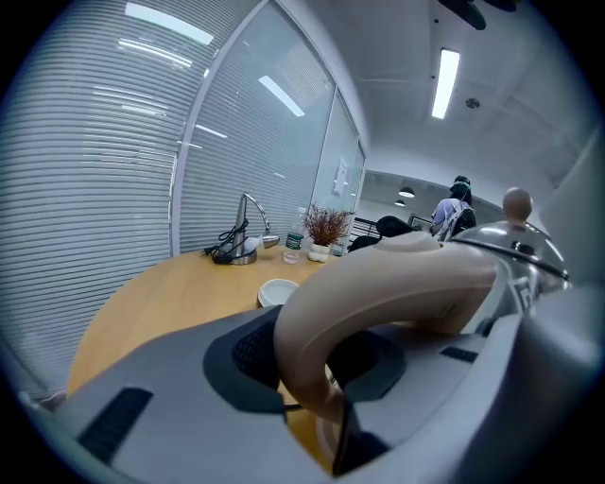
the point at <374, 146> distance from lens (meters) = 2.674
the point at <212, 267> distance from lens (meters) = 0.405
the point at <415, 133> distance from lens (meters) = 2.140
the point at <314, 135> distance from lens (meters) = 1.056
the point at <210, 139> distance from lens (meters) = 0.470
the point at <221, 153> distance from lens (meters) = 0.540
